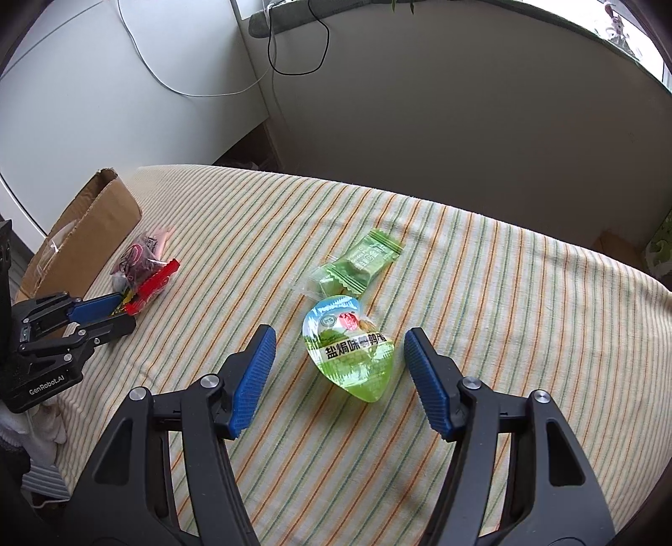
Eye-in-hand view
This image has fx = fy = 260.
Q: Tell me how far into the scene the pale green wrapped sweet located at [357, 265] sits, measured from the camera.
A: 143mm
Q: What's the depth of the green egg-shaped pouch located at [351, 351] in this frame?
A: 104mm
Q: What distance separates the point at [163, 300] from the camera?
A: 162mm
Q: depth check: the point at [184, 183] vs the point at [249, 136], which is farther
A: the point at [249, 136]
Q: The point at [531, 155] is how far from the camera?
A: 373mm
Q: Estimate, in the real 3D scene, the distance from the pale green wrapped sweet located at [357, 265] to the green egg-shaped pouch located at [351, 351].
A: 53mm
